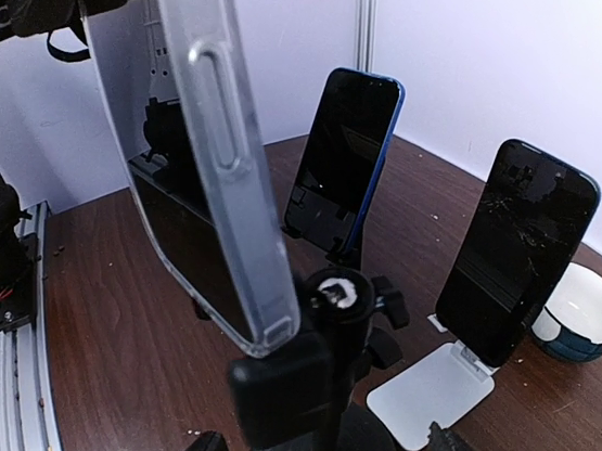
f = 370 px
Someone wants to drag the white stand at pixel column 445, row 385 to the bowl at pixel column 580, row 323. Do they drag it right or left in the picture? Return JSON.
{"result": "right"}

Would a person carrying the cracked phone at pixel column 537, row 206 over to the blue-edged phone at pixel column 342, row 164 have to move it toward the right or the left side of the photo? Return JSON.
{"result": "left"}

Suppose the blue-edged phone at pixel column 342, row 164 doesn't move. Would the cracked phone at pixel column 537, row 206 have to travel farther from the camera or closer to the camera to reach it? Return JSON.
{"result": "farther"}

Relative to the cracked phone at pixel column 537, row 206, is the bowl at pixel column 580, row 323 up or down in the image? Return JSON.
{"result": "down"}

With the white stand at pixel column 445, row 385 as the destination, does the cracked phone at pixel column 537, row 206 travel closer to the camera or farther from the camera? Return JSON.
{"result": "farther"}

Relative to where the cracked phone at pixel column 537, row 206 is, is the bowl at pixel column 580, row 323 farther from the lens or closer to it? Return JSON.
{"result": "farther"}

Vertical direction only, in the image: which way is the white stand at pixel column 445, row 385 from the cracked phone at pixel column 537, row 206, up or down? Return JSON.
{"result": "down"}

